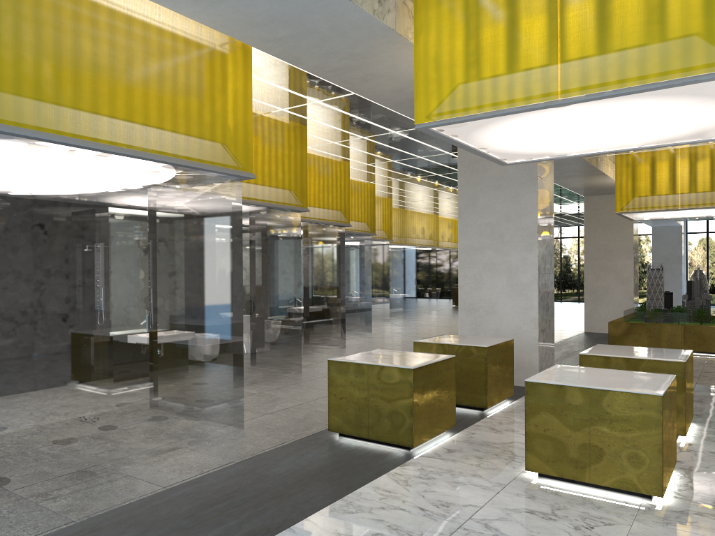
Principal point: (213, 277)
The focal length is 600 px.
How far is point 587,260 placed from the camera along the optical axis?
23.5 meters

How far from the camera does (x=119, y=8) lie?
7.23 meters

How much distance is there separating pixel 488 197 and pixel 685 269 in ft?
127

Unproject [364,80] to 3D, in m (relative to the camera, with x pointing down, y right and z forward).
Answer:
(-3.03, 2.34, 9.18)

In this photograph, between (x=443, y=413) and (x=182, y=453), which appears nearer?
(x=182, y=453)

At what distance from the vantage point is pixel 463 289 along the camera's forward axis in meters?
13.3

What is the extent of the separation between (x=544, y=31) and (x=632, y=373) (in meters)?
4.23

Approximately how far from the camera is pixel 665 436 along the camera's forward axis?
20.3ft

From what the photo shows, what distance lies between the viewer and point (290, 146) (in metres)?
13.7

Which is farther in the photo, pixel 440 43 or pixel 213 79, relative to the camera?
pixel 213 79

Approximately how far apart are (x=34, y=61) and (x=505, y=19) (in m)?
5.10

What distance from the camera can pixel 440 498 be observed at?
632cm

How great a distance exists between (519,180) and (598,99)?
703 cm

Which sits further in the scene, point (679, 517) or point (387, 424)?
point (387, 424)

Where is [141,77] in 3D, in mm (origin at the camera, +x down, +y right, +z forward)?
(-2504, -886, 7484)

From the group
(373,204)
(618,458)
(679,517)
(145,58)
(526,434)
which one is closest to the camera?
(679,517)

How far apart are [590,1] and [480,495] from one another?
519cm

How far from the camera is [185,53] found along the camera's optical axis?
26.5ft

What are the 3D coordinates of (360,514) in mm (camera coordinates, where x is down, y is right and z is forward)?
(2359, 1463, 5929)

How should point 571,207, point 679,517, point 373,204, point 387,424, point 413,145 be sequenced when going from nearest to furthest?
point 679,517 → point 387,424 → point 413,145 → point 373,204 → point 571,207

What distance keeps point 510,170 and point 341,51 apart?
6568 mm

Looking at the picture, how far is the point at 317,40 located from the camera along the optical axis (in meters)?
7.60

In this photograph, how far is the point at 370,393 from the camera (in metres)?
8.22
